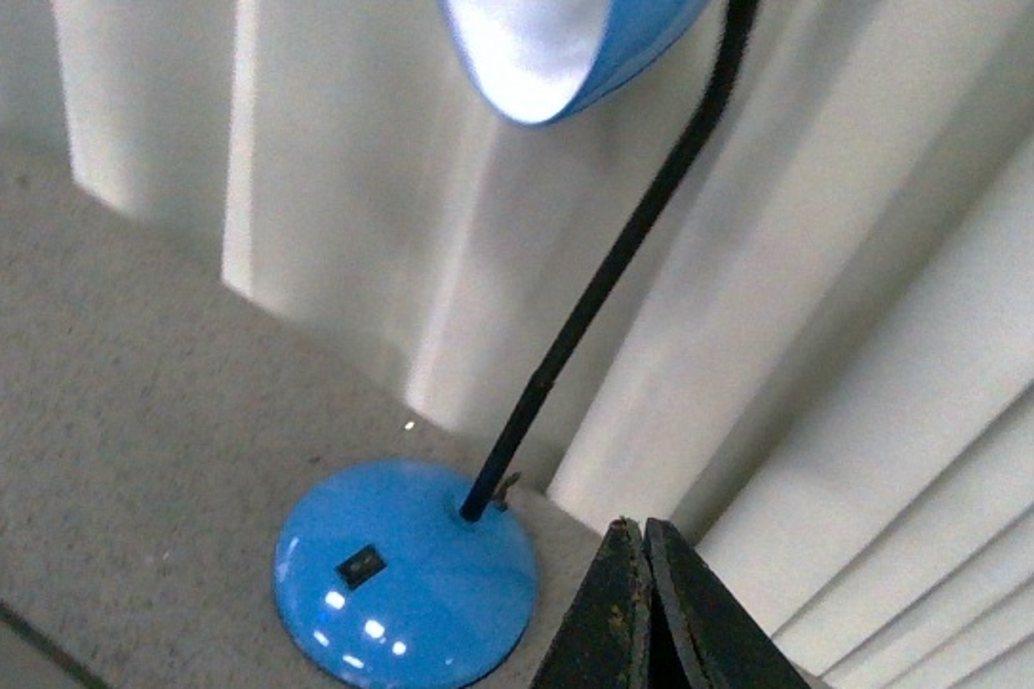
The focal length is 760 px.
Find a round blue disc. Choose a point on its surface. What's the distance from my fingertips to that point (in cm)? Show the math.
Where the fingertips would meet: pixel (618, 542), depth: about 10.0 cm
Round blue disc: pixel (357, 583), depth: about 36.8 cm
Ahead = object depth - fingertip depth = 36.8 - 10.0 = 26.8 cm
Right of the fingertips: about -10.6 cm
Down from the fingertips: about 8.0 cm
Total distance = sqrt(ahead^2 + right^2 + down^2) = sqrt(26.8^2 + (-10.6)^2 + 8.0^2) = 29.9 cm
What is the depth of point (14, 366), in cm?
43.1
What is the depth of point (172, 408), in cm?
44.8
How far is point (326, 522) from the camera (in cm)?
40.2
